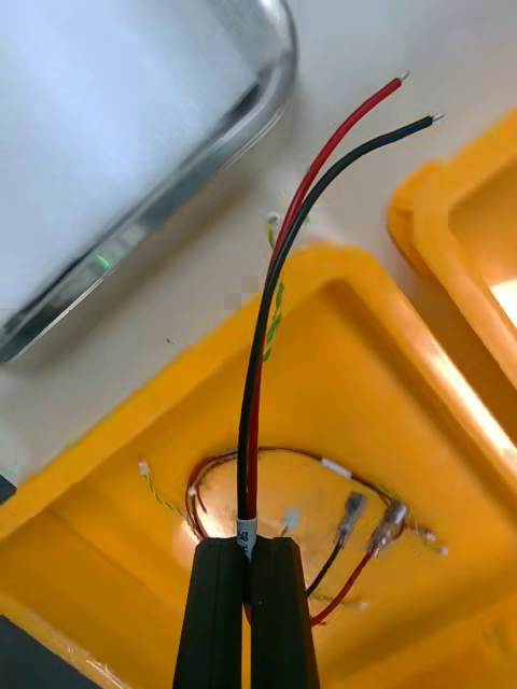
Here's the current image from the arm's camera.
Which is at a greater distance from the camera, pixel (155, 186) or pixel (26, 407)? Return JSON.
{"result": "pixel (26, 407)"}
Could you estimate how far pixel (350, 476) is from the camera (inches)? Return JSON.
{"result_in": 11.4}
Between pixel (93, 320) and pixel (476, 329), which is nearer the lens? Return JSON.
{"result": "pixel (476, 329)"}
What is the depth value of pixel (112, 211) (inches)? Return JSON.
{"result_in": 9.3}
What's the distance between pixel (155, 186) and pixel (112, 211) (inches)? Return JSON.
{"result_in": 1.1}
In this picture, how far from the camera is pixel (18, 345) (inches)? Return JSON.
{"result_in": 9.4}
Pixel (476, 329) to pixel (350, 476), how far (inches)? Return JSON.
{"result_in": 5.6}
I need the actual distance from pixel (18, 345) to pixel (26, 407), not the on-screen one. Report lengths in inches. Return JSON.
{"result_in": 2.8}
